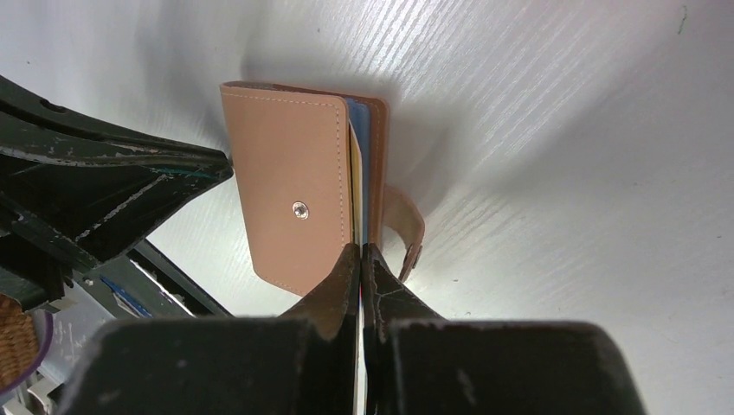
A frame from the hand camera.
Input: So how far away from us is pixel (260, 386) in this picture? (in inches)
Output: 1.2
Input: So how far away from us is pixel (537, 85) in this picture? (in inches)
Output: 5.1
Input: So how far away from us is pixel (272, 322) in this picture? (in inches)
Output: 1.3
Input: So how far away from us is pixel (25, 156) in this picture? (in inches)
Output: 5.2
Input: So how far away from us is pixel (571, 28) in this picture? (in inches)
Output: 4.7
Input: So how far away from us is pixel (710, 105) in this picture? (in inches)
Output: 4.5
